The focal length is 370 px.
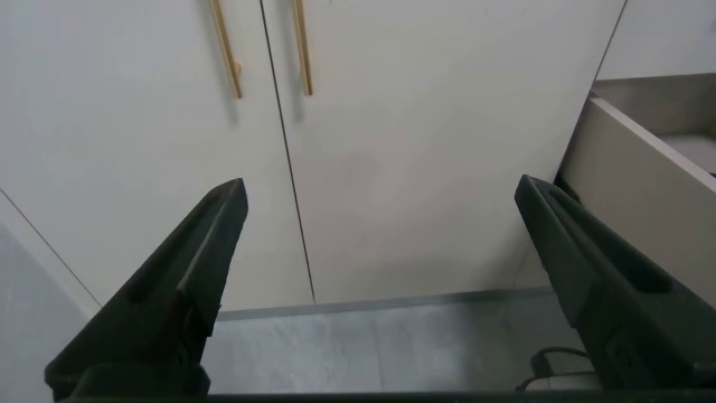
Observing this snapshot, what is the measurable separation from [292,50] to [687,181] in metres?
0.437

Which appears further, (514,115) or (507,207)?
(507,207)

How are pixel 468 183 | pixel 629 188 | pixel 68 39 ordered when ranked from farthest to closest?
pixel 468 183 → pixel 629 188 → pixel 68 39

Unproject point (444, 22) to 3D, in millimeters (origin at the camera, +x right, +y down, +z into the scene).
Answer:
(99, -201, 402)

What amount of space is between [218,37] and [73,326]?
622 mm

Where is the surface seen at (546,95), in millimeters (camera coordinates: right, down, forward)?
(249, -144, 474)

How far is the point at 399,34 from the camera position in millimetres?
405

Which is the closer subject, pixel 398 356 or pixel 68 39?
pixel 68 39

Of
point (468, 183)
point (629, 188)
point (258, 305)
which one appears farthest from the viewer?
point (258, 305)

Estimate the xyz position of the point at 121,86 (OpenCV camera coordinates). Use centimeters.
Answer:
(-26.3, -13.5, 41.3)

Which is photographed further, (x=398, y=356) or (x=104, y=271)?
(x=398, y=356)

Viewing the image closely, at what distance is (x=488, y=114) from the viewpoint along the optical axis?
1.586ft

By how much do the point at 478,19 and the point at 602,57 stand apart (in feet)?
0.579

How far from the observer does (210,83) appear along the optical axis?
1.380 ft

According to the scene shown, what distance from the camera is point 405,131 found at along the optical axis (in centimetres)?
48.8

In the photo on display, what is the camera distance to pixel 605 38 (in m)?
0.432

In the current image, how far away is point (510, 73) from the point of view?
0.449 m

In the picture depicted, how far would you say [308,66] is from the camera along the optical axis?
39.0 cm

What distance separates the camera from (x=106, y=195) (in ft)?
1.674

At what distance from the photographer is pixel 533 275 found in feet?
2.393

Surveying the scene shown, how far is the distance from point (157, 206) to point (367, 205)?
308mm

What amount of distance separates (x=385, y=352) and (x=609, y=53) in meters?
0.640

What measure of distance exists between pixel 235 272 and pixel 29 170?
31.8 centimetres
